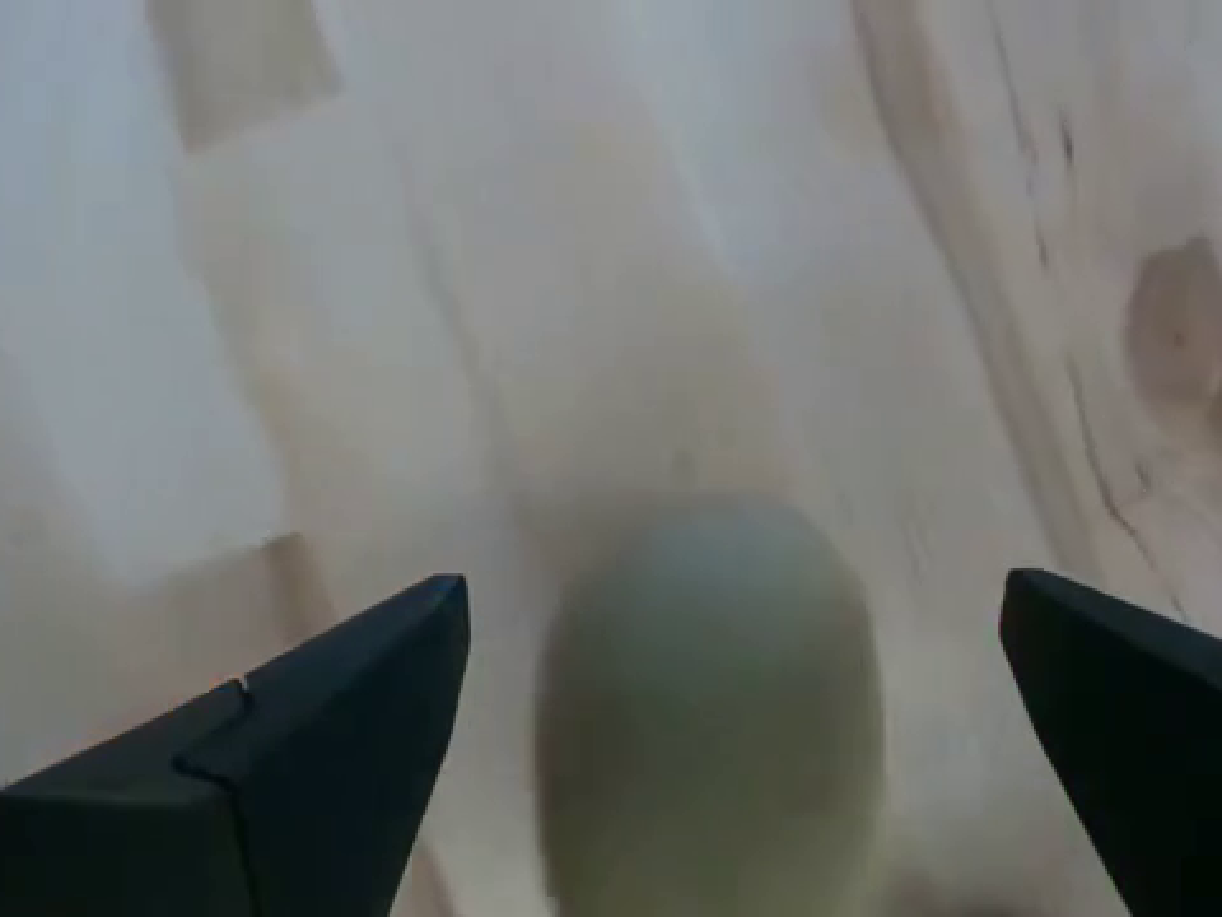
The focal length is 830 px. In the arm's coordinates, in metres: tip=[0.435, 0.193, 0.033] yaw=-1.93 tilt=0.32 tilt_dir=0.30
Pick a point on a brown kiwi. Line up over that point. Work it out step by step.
Brown kiwi: pixel (714, 691)
Where the gripper would land: (774, 548)
Offset right in the image ≈ -0.009 m
Offset up in the image ≈ -0.026 m
Image right, in the arm's axes = (cos(yaw), sin(yaw)) = (cos(-1.93), sin(-1.93)) = (-0.352, -0.936)
Image up, in the arm's axes = (-sin(yaw), cos(yaw)) = (0.936, -0.352)
Move = offset right · image right + offset up · image up = -0.009 · (-0.352, -0.936) + (-0.026) · (0.936, -0.352) = (-0.021, 0.018) m
Goal = tip + move = (0.435, 0.193) + (-0.021, 0.018) = (0.414, 0.211) m
Distance to move = √((-0.021)² + 0.018²) = 0.028 m
Lined up already (within 0.02 m)? 0.028 ≥ 0.02, so no
